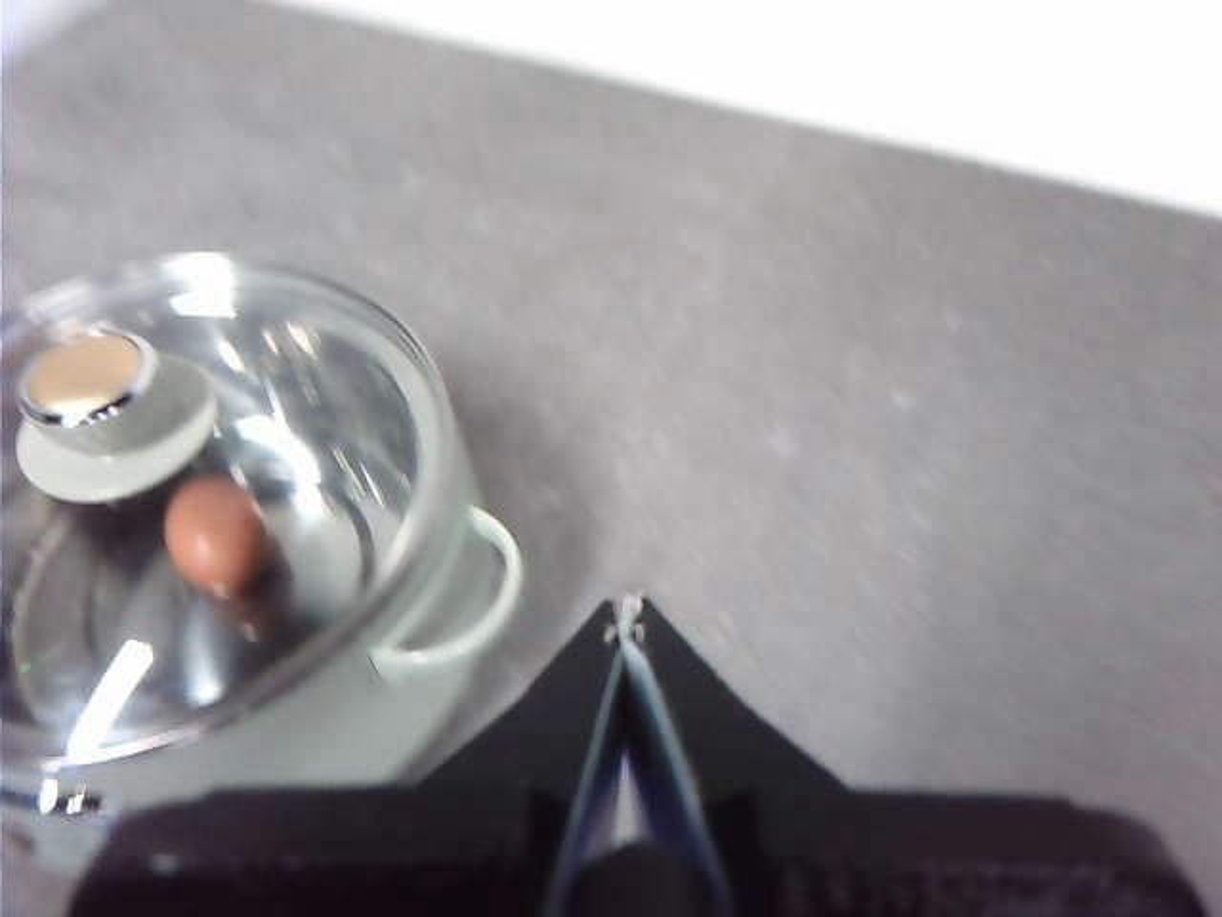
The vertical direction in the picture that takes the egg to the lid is up.
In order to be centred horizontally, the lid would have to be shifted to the right.
